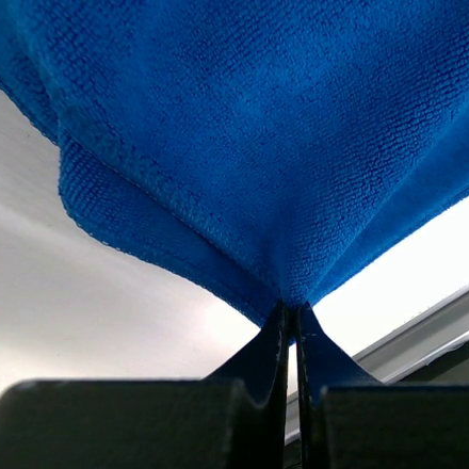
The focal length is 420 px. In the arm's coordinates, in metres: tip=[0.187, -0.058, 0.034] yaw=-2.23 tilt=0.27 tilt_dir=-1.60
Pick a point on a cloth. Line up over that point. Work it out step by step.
Cloth: at (303, 128)
Going straight down, the gripper lands at: (275, 249)
Error right in the image ≈ 0.007 m
Error up in the image ≈ 0.058 m
Image right, in the arm's axes = (cos(yaw), sin(yaw)) = (cos(-2.23), sin(-2.23)) = (-0.612, -0.790)
Image up, in the arm's axes = (-sin(yaw), cos(yaw)) = (0.790, -0.612)
Move = error right · image right + error up · image up = 0.007 · (-0.612, -0.790) + 0.058 · (0.790, -0.612) = (0.042, -0.041) m
New position = tip + move = (0.187, -0.058) + (0.042, -0.041) = (0.229, -0.099) m
Length of the move = √(0.042² + (-0.041)²) = 0.059 m
Lined up to begin with (within 0.02 m)? 0.059 ≥ 0.02, so no
